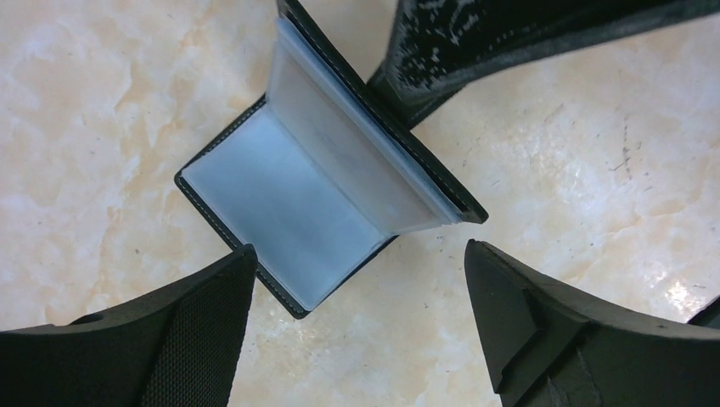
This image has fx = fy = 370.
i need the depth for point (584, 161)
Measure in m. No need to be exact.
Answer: 0.19
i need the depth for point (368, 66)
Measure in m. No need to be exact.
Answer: 0.19
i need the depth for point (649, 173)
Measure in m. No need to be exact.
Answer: 0.19
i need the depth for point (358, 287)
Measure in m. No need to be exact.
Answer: 0.20
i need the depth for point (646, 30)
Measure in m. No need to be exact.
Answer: 0.06
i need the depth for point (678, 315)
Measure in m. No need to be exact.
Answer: 0.20
